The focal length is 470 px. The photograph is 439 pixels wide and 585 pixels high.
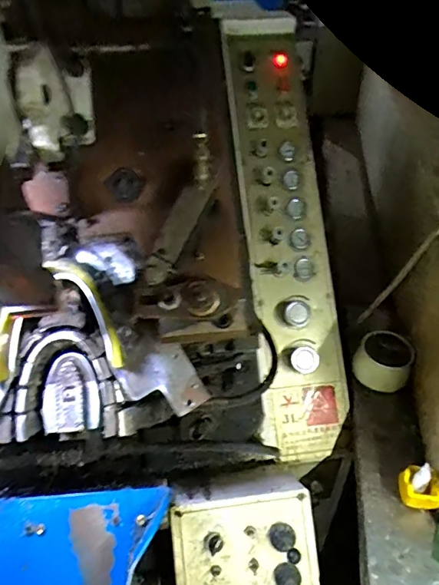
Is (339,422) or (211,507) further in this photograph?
(339,422)

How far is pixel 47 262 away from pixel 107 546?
40.8 cm

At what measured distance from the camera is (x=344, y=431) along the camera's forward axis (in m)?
1.005

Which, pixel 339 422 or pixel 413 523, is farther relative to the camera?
pixel 339 422

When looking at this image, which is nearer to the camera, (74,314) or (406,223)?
(74,314)

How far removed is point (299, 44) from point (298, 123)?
137.9cm

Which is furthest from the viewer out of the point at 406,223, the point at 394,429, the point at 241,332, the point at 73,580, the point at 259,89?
the point at 406,223

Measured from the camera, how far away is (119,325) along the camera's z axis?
1.721 feet

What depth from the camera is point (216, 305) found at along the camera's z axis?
517 millimetres

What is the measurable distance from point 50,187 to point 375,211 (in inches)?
47.24

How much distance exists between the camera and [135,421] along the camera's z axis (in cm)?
59.1

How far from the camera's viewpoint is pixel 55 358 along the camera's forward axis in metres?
0.617

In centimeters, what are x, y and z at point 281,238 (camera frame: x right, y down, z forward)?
(13.5, -11.8, 102.5)

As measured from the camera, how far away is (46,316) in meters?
0.587

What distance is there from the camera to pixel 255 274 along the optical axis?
40.61 inches

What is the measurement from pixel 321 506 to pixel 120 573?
621 millimetres

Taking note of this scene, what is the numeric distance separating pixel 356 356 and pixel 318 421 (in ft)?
0.534

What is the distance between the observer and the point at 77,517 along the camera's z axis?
657 millimetres

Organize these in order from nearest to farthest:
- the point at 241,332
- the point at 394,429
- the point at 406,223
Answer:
the point at 241,332
the point at 394,429
the point at 406,223

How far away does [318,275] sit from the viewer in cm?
105.3

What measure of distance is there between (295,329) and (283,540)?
428mm

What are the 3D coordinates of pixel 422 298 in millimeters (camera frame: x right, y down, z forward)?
(448, 13, 1035)

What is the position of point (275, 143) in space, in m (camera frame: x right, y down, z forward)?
(0.130, -0.342, 1.079)
